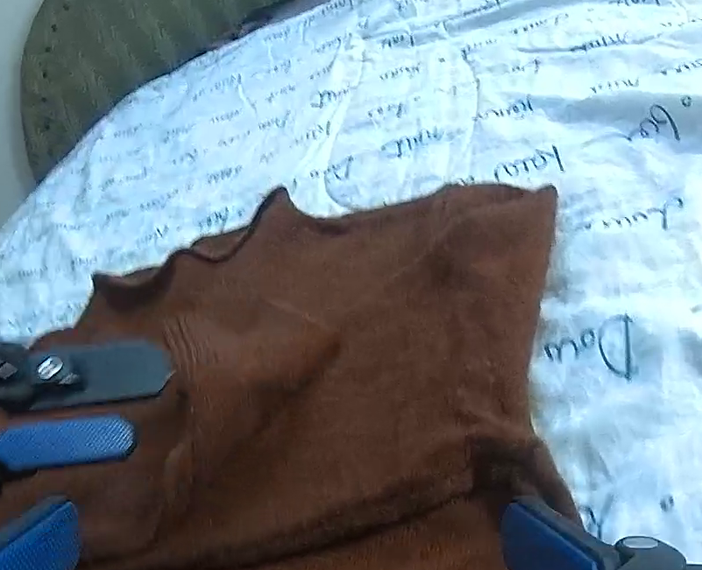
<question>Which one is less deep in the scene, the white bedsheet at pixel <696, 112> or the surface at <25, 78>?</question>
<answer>The white bedsheet at pixel <696, 112>.</answer>
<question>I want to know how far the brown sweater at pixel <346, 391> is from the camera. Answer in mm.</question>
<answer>246mm.</answer>
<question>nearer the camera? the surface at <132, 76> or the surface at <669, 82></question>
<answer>The surface at <669, 82>.</answer>
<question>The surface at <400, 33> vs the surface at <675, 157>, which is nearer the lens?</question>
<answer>The surface at <675, 157>.</answer>
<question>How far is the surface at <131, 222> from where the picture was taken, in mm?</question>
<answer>551mm.</answer>
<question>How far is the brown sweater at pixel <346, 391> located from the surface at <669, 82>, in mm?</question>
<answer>242mm.</answer>
